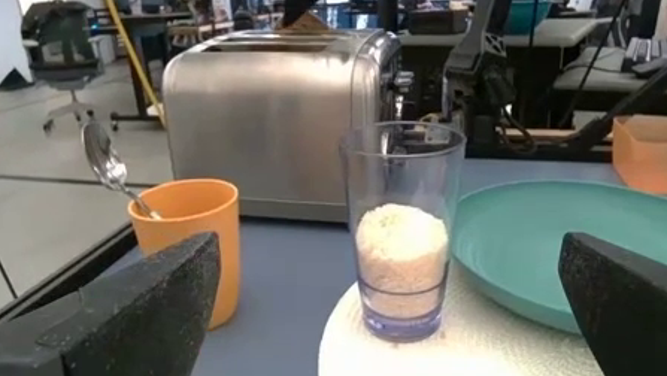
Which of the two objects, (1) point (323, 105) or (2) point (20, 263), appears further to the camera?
(2) point (20, 263)

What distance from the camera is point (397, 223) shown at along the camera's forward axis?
0.326 metres

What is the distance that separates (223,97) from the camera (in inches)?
20.39

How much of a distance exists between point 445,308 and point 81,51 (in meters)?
4.831

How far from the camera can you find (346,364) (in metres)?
0.349

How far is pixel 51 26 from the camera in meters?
4.298

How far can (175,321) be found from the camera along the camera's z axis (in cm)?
8.6

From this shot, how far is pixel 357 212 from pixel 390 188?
37mm

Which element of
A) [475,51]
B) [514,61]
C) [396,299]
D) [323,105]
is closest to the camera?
[396,299]

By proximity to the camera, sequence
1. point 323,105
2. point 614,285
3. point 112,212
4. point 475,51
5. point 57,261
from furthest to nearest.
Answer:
point 112,212 > point 57,261 > point 475,51 > point 323,105 > point 614,285

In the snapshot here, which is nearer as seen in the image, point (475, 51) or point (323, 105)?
point (323, 105)

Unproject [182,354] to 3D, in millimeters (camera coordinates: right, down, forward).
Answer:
(-27, 30, 89)

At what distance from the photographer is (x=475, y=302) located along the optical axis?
0.407 meters

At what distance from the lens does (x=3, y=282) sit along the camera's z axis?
2.089 meters

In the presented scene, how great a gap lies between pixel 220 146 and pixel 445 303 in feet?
0.965

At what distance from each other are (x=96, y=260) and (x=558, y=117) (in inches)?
35.40

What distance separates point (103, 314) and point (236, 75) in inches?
18.51

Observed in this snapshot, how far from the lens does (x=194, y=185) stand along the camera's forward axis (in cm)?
40.8

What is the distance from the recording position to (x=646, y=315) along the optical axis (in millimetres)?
79

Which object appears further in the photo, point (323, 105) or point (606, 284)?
point (323, 105)

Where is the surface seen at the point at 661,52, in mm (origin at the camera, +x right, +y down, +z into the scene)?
(738, -304, 1048)

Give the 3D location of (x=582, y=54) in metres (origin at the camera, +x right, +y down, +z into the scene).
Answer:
(0.571, -0.306, 1.078)

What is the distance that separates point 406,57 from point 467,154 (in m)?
0.415
